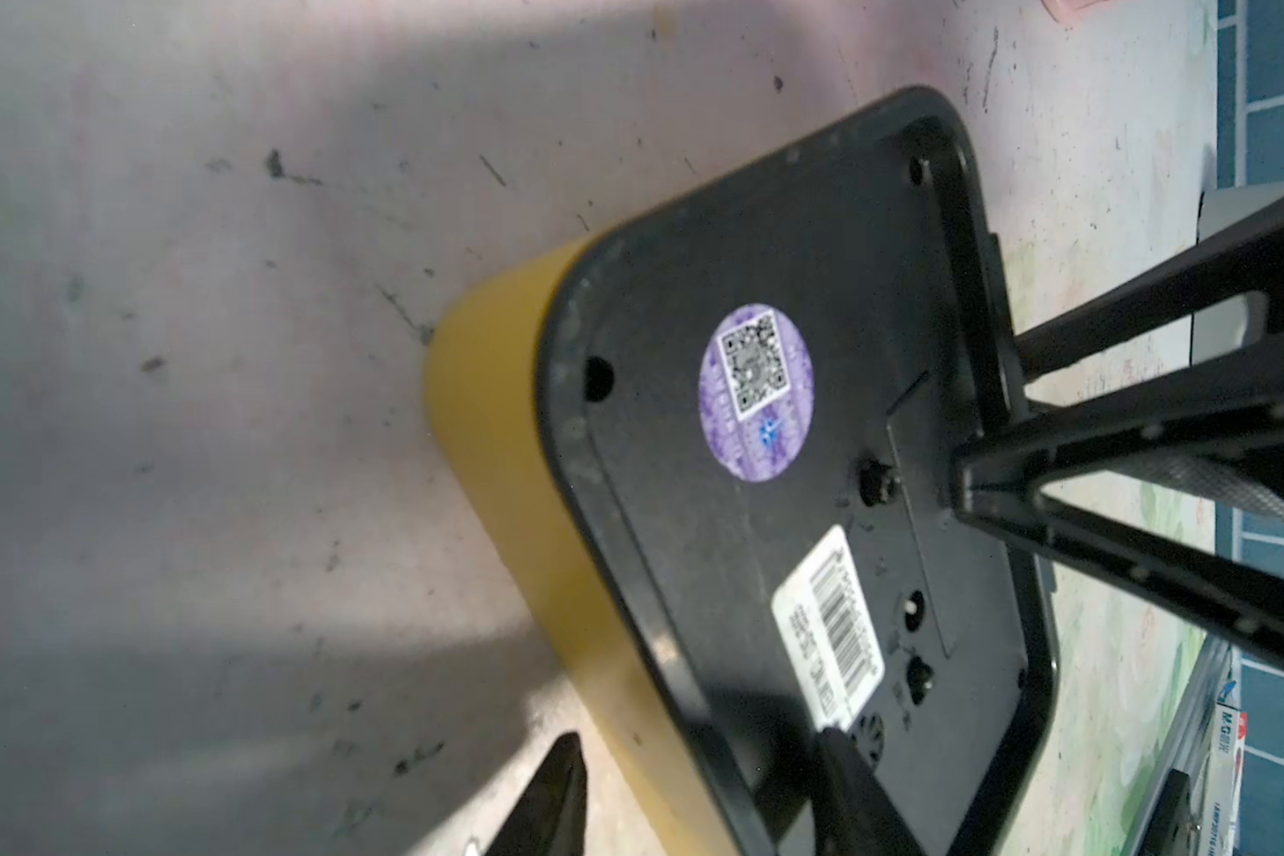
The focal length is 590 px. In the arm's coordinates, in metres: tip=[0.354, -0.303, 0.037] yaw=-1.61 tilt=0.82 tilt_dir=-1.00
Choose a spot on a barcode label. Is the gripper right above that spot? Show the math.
Barcode label: pixel (837, 642)
Spot straight below the gripper: (701, 732)
Gap right in the picture ≈ 0.019 m
Gap up in the picture ≈ 0.013 m
Picture right, in the arm's axes = (cos(yaw), sin(yaw)) = (cos(-1.61), sin(-1.61)) = (-0.039, -0.999)
Picture up, in the arm's axes = (-sin(yaw), cos(yaw)) = (0.999, -0.039)
Move = gap right · picture right + gap up · picture up = 0.019 · (-0.039, -0.999) + 0.013 · (0.999, -0.039) = (0.012, -0.019) m
New position = tip + move = (0.354, -0.303) + (0.012, -0.019) = (0.366, -0.322) m
Distance to move = √(0.012² + (-0.019)²) = 0.022 m
Lined up (within 0.02 m)? 0.022 ≥ 0.02, so no
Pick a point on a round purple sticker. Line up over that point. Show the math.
Round purple sticker: pixel (755, 391)
Spot straight below the gripper: (701, 732)
Gap right in the picture ≈ 0.000 m
Gap up in the picture ≈ 0.052 m
Picture right, in the arm's axes = (cos(yaw), sin(yaw)) = (cos(-1.61), sin(-1.61)) = (-0.039, -0.999)
Picture up, in the arm's axes = (-sin(yaw), cos(yaw)) = (0.999, -0.039)
Move = gap right · picture right + gap up · picture up = 0.000 · (-0.039, -0.999) + 0.052 · (0.999, -0.039) = (0.052, -0.002) m
New position = tip + move = (0.354, -0.303) + (0.052, -0.002) = (0.406, -0.305) m
Distance to move = √(0.052² + (-0.002)²) = 0.052 m
Lined up to begin with (within 0.02 m)? 0.052 ≥ 0.02, so no
